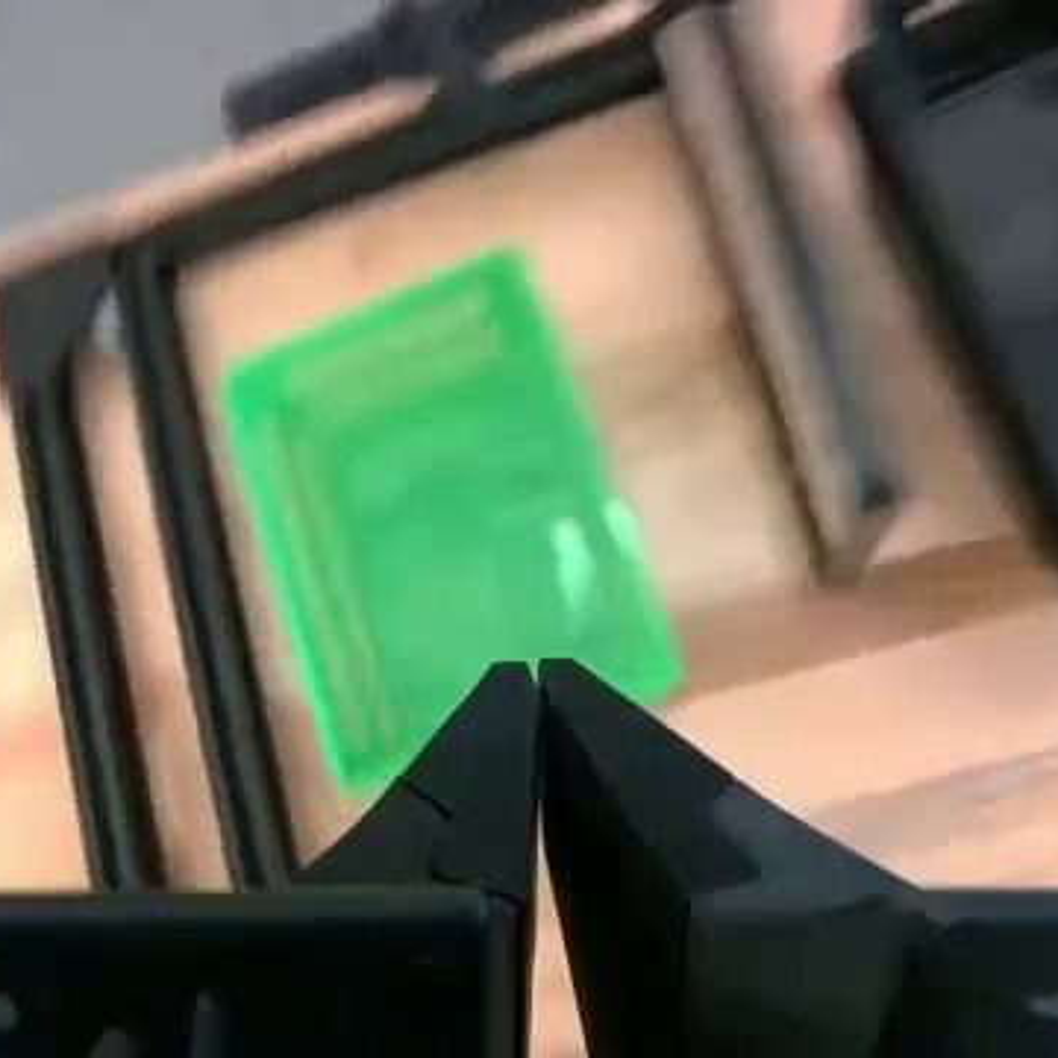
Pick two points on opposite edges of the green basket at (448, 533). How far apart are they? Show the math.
Actual size ~ 12.0 cm
Opposite edges: (271, 574), (604, 467)
Size in the image = sqrt((604 - 271)**2 + (574 - 467)**2) = 350 px
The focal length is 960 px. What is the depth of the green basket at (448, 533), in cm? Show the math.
Depth = focal length * actual size / size in the image = 960 * 12.0 / 350 = 32.9 cm
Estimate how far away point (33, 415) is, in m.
0.392
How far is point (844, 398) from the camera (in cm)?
28.3
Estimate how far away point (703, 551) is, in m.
0.343
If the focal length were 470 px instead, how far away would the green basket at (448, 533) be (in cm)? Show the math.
Depth = focal length * actual size / size in the image = 470 * 12.0 / 350 = 16.1 cm
